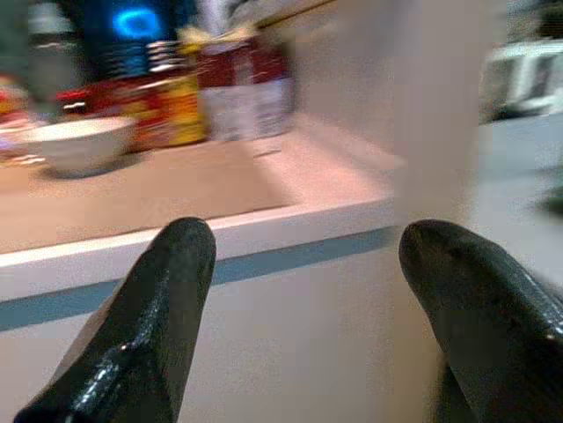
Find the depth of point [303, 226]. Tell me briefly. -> It's 342 millimetres away.
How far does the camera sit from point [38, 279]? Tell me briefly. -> Somewhere near 302 millimetres.
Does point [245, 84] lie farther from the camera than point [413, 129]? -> Yes.
